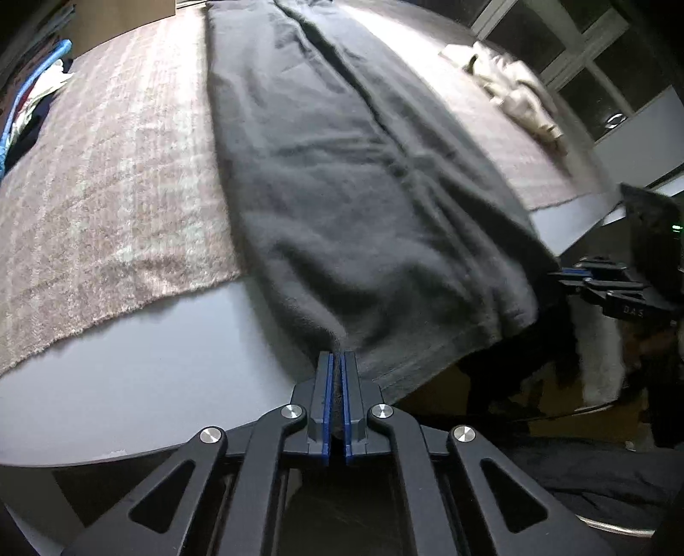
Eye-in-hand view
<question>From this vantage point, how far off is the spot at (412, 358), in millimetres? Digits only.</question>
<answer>144</answer>
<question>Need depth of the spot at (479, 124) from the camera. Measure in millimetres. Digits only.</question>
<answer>258</answer>
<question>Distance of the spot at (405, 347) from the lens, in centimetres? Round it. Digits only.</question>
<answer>15</answer>
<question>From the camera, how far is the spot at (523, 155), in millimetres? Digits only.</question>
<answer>273</answer>
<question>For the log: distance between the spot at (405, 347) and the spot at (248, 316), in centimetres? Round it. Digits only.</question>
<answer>9</answer>
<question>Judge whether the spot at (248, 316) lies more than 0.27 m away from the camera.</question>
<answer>Nope.</answer>
